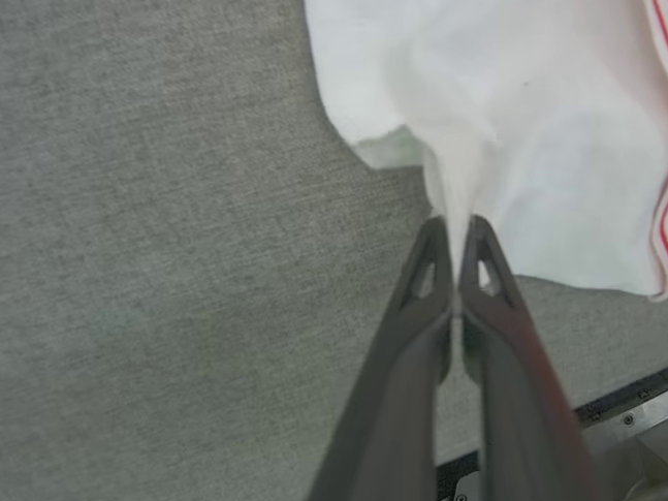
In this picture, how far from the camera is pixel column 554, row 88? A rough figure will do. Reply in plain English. The picture puts pixel column 554, row 88 at a depth of 12 cm.
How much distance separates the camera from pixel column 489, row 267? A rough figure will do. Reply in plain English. Pixel column 489, row 267 appears at a camera distance of 9 cm.
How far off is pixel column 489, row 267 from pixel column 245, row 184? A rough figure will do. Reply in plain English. A string stretched from pixel column 245, row 184 to pixel column 489, row 267 would measure 7 cm.
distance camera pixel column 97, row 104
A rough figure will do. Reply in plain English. The estimated depth of pixel column 97, row 104 from the camera is 13 cm.
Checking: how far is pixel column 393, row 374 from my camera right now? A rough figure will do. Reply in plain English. The depth of pixel column 393, row 374 is 7 cm.
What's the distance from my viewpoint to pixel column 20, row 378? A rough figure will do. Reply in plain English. The distance from the camera to pixel column 20, row 378 is 14 cm.
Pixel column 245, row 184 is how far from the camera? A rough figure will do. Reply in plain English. Relative to the camera, pixel column 245, row 184 sits at a depth of 13 cm.
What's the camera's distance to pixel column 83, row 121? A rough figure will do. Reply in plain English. The distance from the camera to pixel column 83, row 121 is 13 cm.
